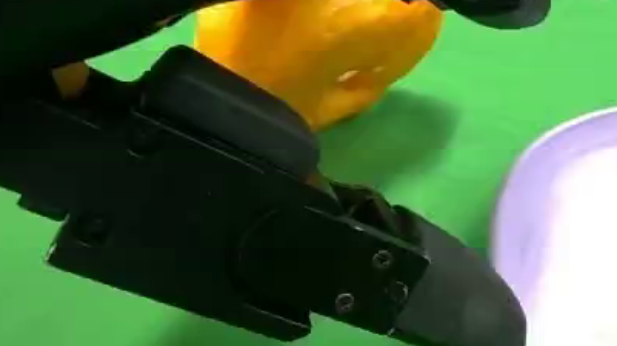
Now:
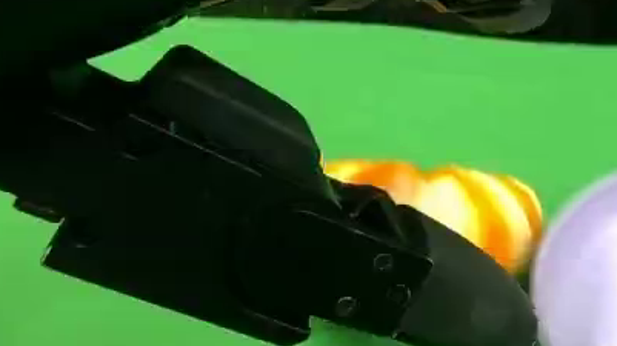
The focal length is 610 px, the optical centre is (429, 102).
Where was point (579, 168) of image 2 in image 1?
[543, 110]
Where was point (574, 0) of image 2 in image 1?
out of view
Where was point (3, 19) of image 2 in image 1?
on the gripper
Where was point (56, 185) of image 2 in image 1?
on the gripper
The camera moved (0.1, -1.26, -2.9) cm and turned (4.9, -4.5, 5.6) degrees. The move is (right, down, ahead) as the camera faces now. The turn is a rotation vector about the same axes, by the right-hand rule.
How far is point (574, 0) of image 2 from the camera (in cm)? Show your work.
In image 1: out of view, so can't triangulate
Depth by eye ≈ 78.9 cm
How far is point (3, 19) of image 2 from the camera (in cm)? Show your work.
In image 1: it moves with the camera, so can't triangulate
Depth by eye ≈ 5.4 cm
